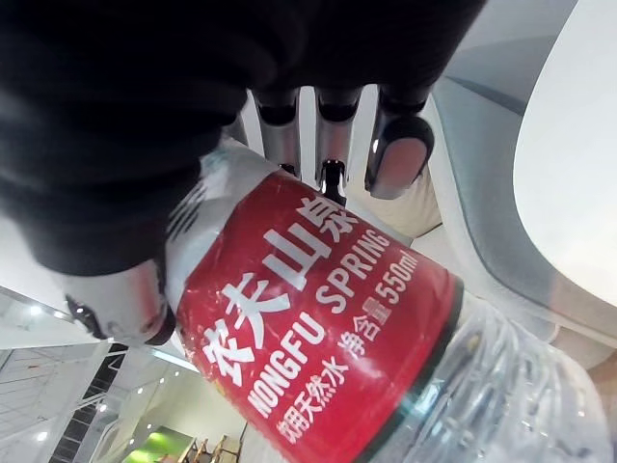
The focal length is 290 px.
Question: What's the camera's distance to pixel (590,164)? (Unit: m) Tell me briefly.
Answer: In camera coordinates, pixel (590,164) has a depth of 0.258 m.

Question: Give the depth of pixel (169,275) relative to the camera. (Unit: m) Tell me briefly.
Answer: The camera sees pixel (169,275) at a depth of 0.085 m.

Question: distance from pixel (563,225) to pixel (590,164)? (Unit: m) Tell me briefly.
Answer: As the crow flies, pixel (563,225) to pixel (590,164) is 0.058 m.

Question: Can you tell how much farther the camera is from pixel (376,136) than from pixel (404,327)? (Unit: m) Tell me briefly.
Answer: Pixel (376,136) sits deeper in the scene than pixel (404,327), by 0.028 m.

